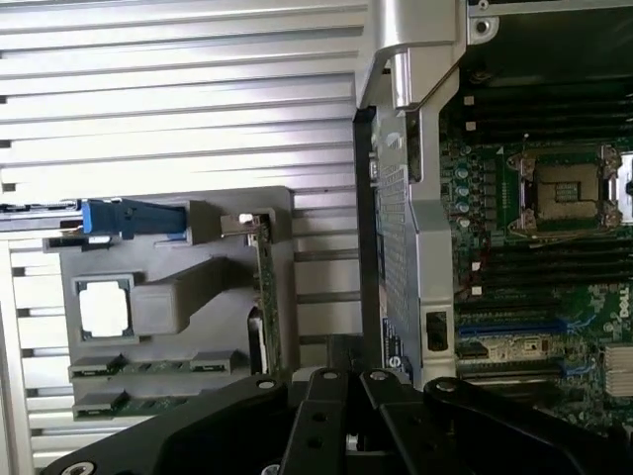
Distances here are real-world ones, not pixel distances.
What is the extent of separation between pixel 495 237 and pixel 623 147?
0.13 metres

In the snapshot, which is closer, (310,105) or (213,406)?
(213,406)

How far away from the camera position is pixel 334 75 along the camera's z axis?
1.148 feet

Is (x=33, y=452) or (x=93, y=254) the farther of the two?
(x=33, y=452)

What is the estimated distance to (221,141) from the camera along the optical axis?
358 mm

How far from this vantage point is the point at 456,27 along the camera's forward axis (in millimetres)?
182

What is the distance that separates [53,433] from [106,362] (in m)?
0.11

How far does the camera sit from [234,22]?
1.146 ft

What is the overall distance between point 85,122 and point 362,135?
0.26m

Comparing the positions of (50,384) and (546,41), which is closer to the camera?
(546,41)

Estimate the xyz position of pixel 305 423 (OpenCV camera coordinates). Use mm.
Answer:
(-2, 39, 84)

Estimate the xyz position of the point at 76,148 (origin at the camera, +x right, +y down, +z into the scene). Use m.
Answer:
(-0.225, -0.088, 0.363)

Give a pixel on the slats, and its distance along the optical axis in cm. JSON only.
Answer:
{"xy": [179, 80], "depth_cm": 35.5}

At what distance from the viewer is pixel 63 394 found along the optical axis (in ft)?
1.24

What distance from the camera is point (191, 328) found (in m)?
0.36

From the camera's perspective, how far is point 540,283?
335 millimetres

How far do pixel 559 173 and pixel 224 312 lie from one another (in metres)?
0.32

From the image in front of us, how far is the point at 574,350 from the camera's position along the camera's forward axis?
34.0 cm
